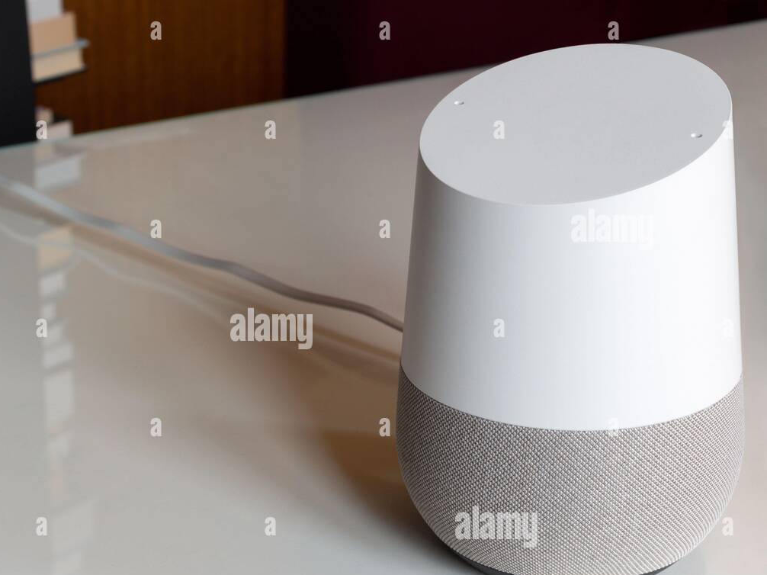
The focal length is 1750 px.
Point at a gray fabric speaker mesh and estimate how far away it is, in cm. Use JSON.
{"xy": [571, 484], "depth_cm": 47.5}
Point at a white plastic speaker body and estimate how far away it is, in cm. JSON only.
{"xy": [575, 317], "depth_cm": 46.2}
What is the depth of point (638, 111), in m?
0.475
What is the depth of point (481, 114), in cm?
49.4
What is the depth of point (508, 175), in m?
0.466
